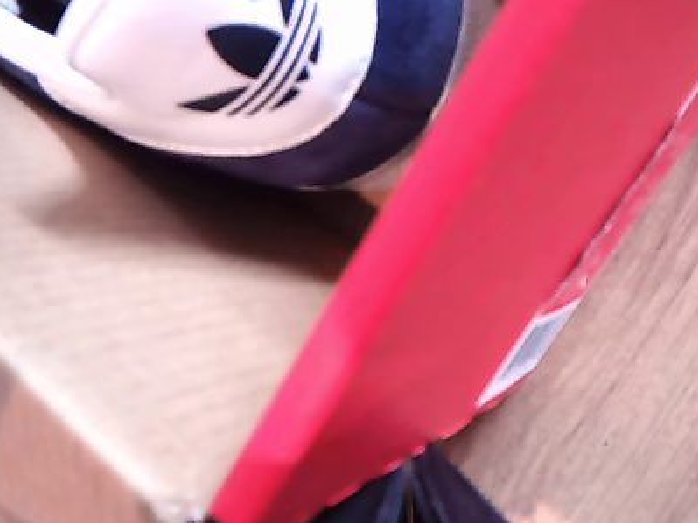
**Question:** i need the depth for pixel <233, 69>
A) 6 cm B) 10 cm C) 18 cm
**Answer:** B

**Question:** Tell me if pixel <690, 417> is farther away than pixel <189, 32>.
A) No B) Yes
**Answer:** B

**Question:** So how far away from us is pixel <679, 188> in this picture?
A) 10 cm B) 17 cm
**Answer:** B

